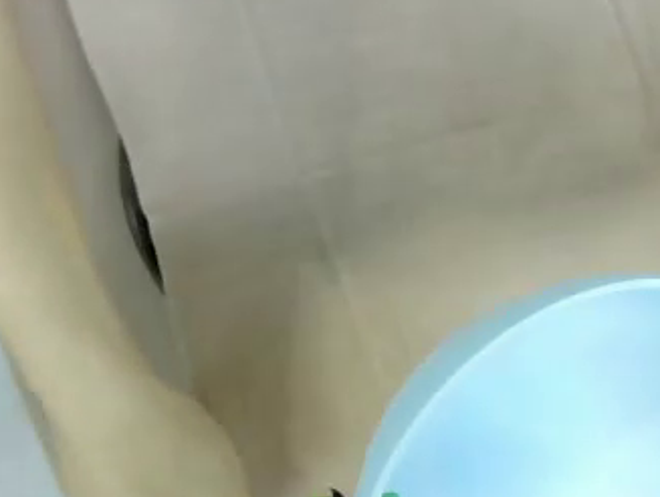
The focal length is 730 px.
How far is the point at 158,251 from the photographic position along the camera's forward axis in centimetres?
38.7

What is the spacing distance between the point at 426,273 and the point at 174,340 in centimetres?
14.5

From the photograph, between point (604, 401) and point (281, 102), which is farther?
point (281, 102)

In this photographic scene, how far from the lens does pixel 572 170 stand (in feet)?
1.363

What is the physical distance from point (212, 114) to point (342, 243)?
0.098 meters

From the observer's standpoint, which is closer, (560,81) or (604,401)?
(604,401)

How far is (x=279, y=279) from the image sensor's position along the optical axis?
1.276ft

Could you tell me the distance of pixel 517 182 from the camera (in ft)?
1.343

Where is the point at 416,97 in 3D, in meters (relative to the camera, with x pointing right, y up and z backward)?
(0.049, 0.084, -0.402)

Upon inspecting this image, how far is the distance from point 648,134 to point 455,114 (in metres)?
0.130

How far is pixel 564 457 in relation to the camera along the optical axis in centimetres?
16.2

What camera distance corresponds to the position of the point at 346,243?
0.396 m

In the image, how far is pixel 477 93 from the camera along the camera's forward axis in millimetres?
407

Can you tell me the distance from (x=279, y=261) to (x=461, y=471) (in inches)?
9.72

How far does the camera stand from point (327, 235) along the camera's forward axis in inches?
15.62

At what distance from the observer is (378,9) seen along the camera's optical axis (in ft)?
1.278

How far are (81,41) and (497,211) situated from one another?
9.63 inches

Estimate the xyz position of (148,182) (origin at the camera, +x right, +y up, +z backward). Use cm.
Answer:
(-9.7, 3.6, -38.4)

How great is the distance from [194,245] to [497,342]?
274 mm

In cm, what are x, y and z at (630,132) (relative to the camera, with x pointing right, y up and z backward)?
(18.6, 7.2, -42.4)
